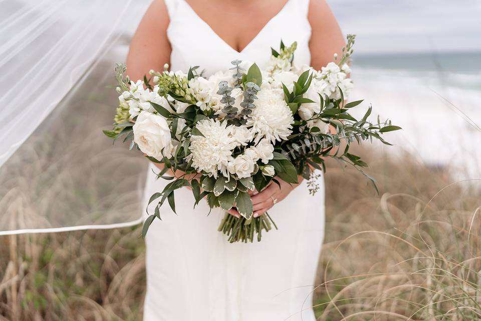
When the surface at 31,153 and the surface at 98,220 are compared by camera distance, the farther is the surface at 98,220.
When the surface at 48,35 and the white rose at pixel 152,135 are compared by camera distance, the farther is the surface at 48,35.
When the bridal bouquet and the bundle of stems are compared by camera distance, the farther is the bundle of stems.
When the surface at 24,95 and the white chrysanthemum at pixel 212,147 are compared by camera distance, the farther is the surface at 24,95.
